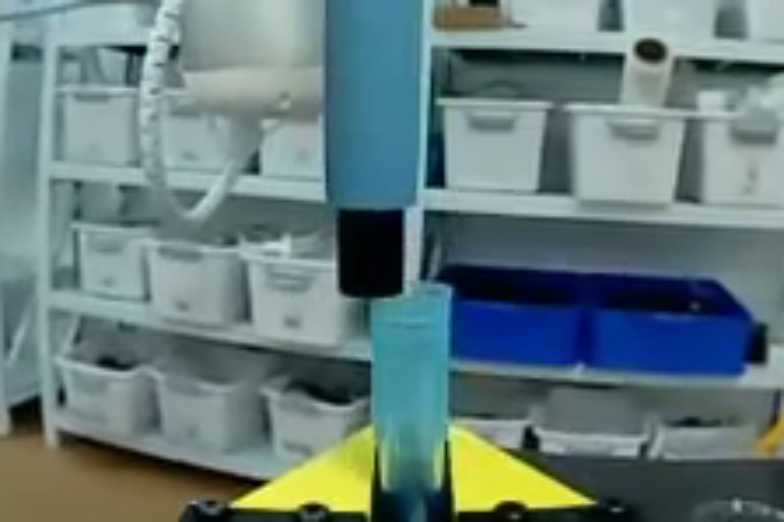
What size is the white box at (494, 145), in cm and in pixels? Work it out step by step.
True span ≈ 24.3 cm
Endpoints: (446, 145), (540, 145)
Apparent span = 540 - 446 = 94 px
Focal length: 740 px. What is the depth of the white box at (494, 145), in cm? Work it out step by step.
Distance = focal length · true span / apparent span = 740 · 24.3 / 94 = 191.3 cm
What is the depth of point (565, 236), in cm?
235.2
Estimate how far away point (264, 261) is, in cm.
187.8
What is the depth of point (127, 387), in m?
2.04
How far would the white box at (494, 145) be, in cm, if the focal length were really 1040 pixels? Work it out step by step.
Distance = focal length · true span / apparent span = 1040 · 24.3 / 94 = 268.9 cm
